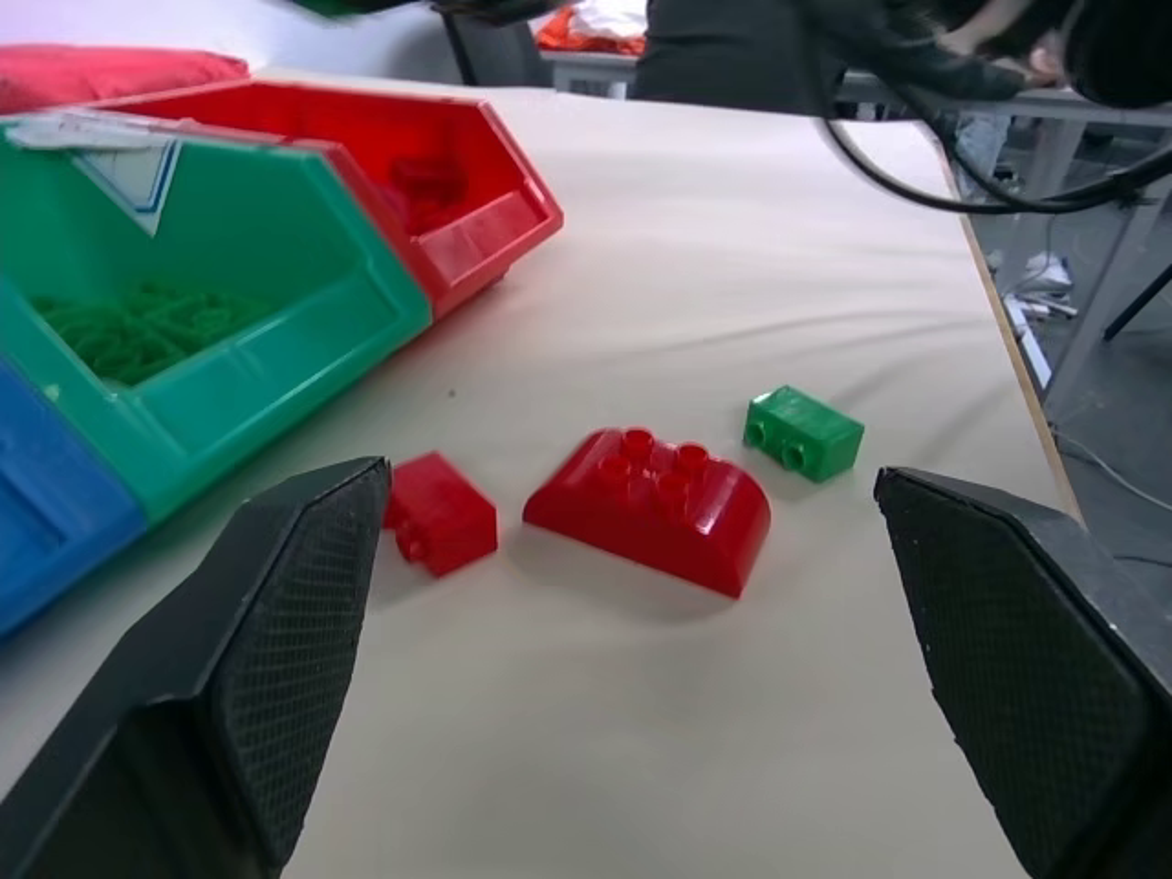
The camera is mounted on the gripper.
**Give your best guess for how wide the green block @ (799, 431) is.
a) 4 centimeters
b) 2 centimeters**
a)

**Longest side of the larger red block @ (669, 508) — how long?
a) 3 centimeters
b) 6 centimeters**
b)

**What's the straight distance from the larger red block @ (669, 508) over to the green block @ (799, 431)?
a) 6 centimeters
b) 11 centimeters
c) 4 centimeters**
a)

